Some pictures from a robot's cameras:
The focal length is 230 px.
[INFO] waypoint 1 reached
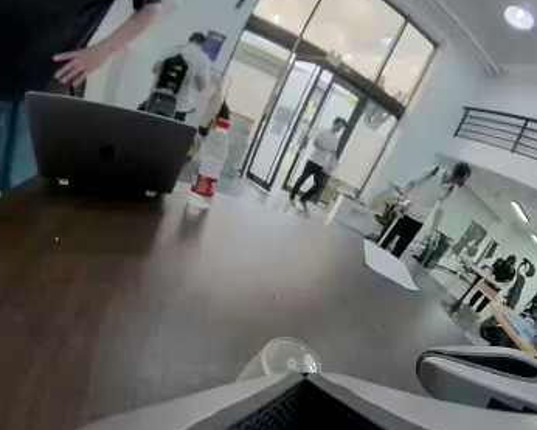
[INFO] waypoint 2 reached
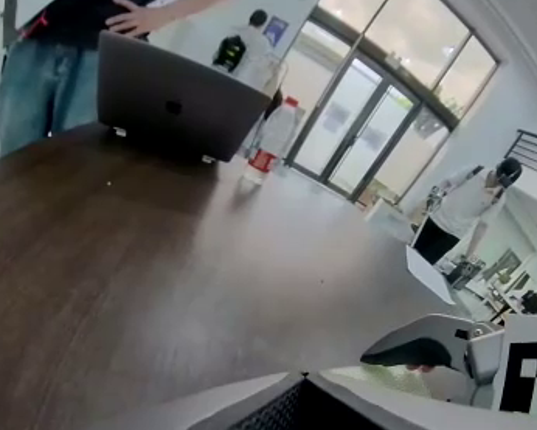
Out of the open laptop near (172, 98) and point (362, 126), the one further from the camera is point (362, 126).
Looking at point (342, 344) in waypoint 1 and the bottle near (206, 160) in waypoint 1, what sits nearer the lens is point (342, 344) in waypoint 1.
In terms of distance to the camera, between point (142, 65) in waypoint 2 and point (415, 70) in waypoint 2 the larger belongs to point (415, 70) in waypoint 2.
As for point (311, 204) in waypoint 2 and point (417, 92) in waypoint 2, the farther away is point (417, 92) in waypoint 2.
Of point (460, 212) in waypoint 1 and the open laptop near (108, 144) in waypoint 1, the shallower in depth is the open laptop near (108, 144) in waypoint 1.
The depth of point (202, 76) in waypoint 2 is 0.4 meters.
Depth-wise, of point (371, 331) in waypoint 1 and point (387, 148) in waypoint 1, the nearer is point (371, 331) in waypoint 1.
